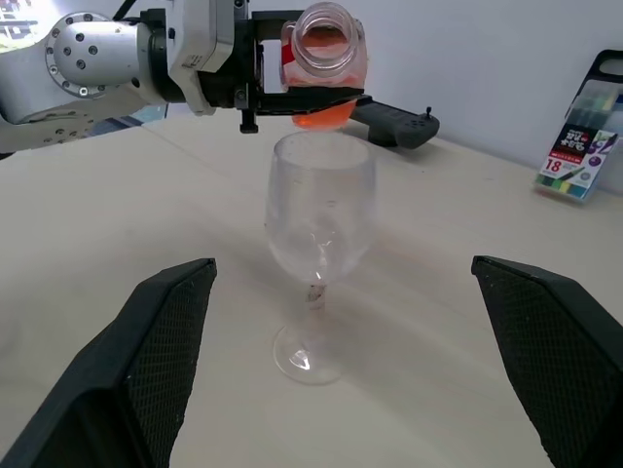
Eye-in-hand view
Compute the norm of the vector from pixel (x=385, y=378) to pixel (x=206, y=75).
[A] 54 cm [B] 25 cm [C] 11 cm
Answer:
[B] 25 cm
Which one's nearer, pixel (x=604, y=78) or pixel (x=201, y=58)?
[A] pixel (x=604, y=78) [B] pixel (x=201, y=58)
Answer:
[B] pixel (x=201, y=58)
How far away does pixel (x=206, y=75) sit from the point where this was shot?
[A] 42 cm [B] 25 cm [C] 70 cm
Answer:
[B] 25 cm
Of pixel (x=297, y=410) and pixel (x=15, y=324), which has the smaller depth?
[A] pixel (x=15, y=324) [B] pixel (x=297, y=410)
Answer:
[B] pixel (x=297, y=410)
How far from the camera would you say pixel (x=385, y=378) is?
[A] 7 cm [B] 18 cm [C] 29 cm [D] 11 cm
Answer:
[C] 29 cm
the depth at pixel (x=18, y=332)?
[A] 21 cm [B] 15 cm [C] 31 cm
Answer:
[C] 31 cm
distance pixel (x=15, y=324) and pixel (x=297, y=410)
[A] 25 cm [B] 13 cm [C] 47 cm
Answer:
[A] 25 cm
